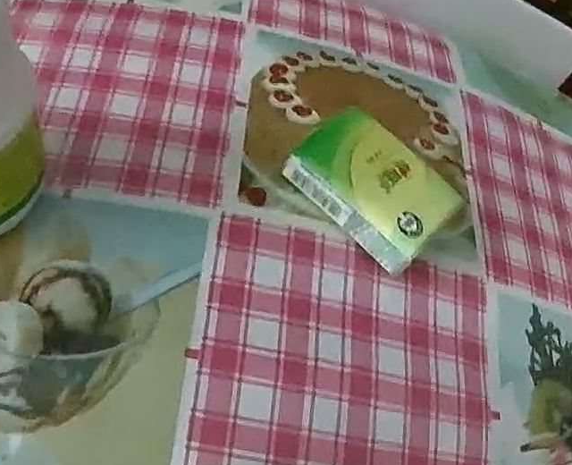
distance camera the surface at 259,233
A rough figure will do. Reply in plain English.
Close to 22 centimeters.
Which is farther away in this picture, the surface at 56,374 or the surface at 300,166? Reply in plain English.
The surface at 300,166, by depth.
distance from camera to the surface at 157,377? A rough figure will do. Reply in plain English.
Maybe 18 centimeters.
Estimate the distance between the camera and the surface at 138,320. A rough figure will do. Reply in plain English.
Around 19 centimeters.
Determine the distance from the surface at 61,361 to the surface at 157,377. A rough figure will do. Reply in plain English.
About 3 centimeters apart.
I want to know how far the surface at 29,177 is from the surface at 56,374. A rough figure will do. Reply in plain English.
My estimate is 7 centimeters.
